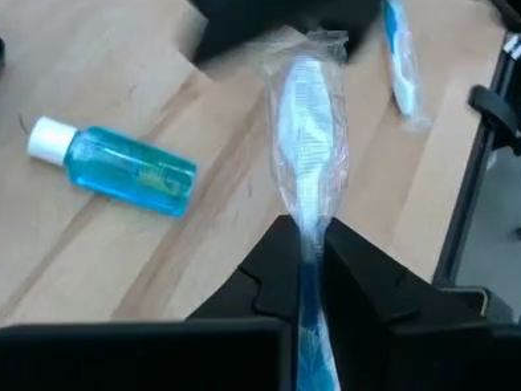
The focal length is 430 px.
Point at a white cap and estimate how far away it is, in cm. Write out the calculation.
Position in the image: (52, 141)
Edge pixels: (30, 133), (67, 147)
Size in the image = sqrt((67 - 30)^2 + (147 - 133)^2) = 40 px
Physical size: about 2.0 cm
Depth = focal length * physical size / size in the image = 430 * 2.0 / 40 = 21.5 cm
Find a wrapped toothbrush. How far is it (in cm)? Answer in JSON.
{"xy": [306, 166], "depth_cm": 10.7}
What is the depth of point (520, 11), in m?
0.156
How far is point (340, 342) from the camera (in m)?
0.082
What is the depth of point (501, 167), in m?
1.665
